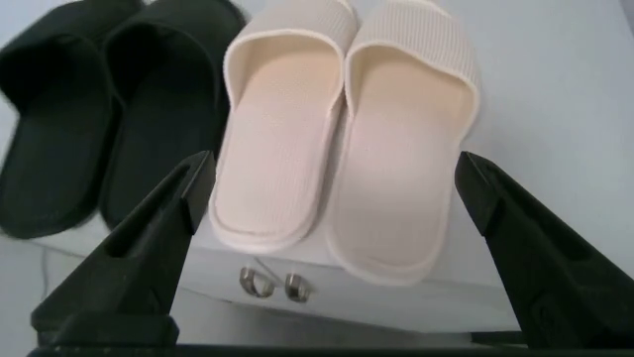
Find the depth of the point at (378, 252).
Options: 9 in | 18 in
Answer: 9 in
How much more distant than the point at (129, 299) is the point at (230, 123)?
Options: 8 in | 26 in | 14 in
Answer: 8 in
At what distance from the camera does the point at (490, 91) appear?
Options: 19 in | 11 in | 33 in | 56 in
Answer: 11 in
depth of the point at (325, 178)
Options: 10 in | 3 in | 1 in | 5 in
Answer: 10 in
